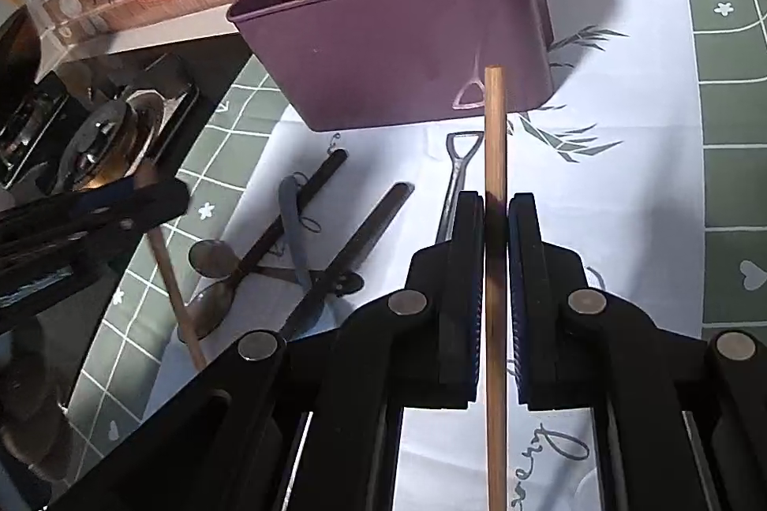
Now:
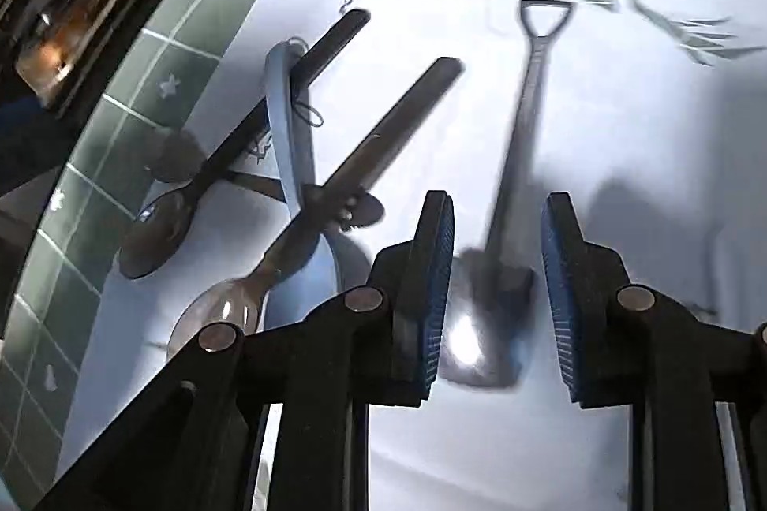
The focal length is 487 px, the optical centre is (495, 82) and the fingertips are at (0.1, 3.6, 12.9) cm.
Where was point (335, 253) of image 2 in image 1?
[334, 312]
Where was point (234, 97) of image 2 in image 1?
[257, 216]
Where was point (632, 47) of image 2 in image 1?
[523, 157]
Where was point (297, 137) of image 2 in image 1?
[304, 240]
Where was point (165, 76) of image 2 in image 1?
[201, 203]
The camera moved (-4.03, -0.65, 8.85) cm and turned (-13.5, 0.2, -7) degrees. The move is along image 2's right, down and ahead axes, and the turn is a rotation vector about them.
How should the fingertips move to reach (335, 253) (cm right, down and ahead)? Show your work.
Same point in image 1: (334, 312)
Lens distortion: too large to triangulate
Depth by eye ≈ 15.8 cm
Right of the camera ≈ -5.7 cm
Down from the camera ≈ 6.0 cm
Offset = (right, down, depth) - fingertips = (-5.7, 6.0, 15.8) - (0.1, 3.6, 12.9) = (-5.8, 2.4, 2.9) cm
Would closing now pinch that exact spot? no
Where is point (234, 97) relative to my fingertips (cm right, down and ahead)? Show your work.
Same point in image 1: (257, 216)
Lens distortion: too large to triangulate
Depth by eye ≈ 21.2 cm
Right of the camera ≈ -12.7 cm
Down from the camera ≈ 0.7 cm
Offset = (right, down, depth) - fingertips = (-12.7, 0.7, 21.2) - (0.1, 3.6, 12.9) = (-12.8, -2.9, 8.3) cm
Would closing now pinch that exact spot? no
